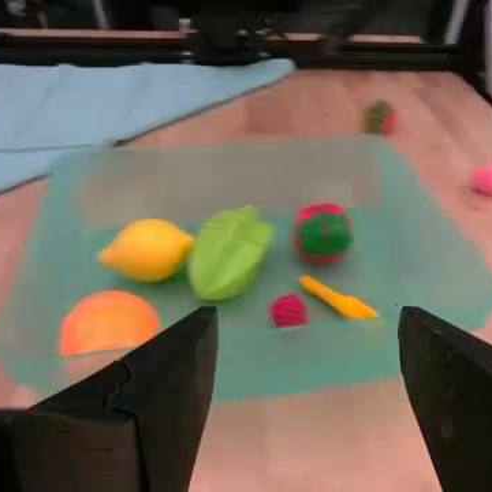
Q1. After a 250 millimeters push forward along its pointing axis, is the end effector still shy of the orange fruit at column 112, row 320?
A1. No

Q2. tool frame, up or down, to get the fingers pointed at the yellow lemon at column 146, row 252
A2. Down

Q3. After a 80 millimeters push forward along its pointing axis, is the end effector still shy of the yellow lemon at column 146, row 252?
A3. Yes

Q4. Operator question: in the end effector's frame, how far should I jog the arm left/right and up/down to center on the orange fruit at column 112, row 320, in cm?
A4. Left: 9.1 centimeters, down: 5.5 centimeters

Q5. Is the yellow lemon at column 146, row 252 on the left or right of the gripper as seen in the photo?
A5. Left

